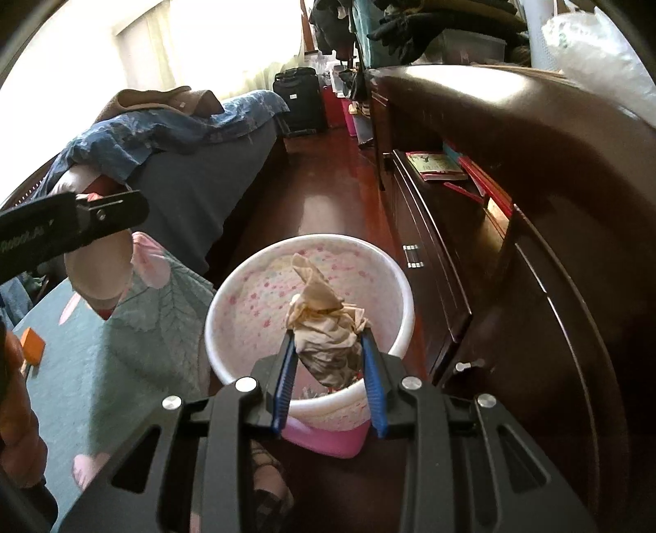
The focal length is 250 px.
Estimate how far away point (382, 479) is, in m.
0.39
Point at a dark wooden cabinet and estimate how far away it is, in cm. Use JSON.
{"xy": [533, 204], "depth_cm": 12.3}
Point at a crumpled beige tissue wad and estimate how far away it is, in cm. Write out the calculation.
Location: (323, 323)
Endpoints: (287, 320), (364, 327)
Size in pixels = sqrt((364 - 287)^2 + (327 - 320)^2) = 77 px
Real size ≈ 3.7 cm
Distance from the camera = focal length * real size / size in pixels = 250 * 3.7 / 77 = 12.0 cm
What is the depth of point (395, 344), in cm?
19.8
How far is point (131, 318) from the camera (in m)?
0.20
